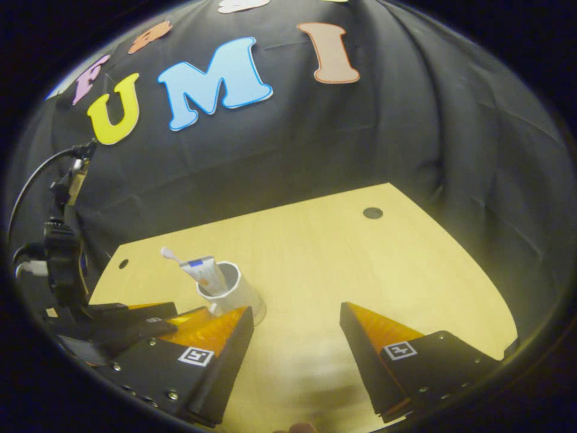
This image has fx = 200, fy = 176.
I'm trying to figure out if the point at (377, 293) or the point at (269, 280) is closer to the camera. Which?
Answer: The point at (377, 293).
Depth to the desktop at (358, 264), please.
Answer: 36.2 cm.
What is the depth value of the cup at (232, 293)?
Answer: 24.3 cm.
